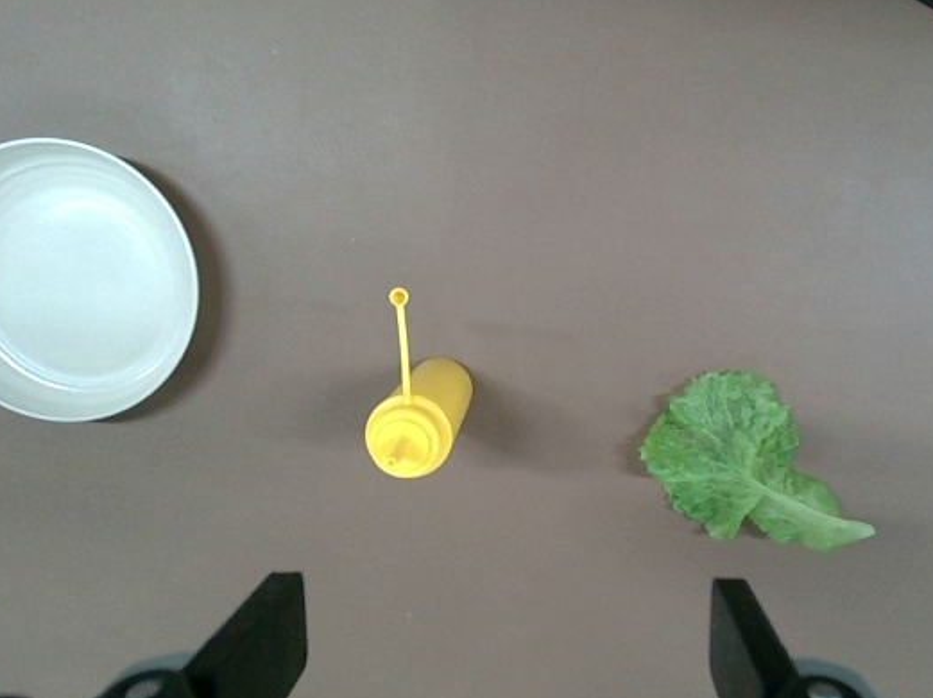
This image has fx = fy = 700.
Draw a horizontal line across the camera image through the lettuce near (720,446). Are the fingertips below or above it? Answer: In the camera image, the fingertips are below the lettuce near (720,446).
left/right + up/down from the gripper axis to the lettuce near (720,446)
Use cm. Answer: Move 13.1 cm right and 5.6 cm down.
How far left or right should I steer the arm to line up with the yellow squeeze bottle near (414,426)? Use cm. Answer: About 6.4 cm left, I think.
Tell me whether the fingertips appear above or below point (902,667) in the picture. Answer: The fingertips appear above point (902,667) in the picture.
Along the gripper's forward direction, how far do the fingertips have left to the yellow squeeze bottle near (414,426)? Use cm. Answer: Close to 20.4 cm.
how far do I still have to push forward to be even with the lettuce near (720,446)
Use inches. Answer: Roughly 13.2 in.
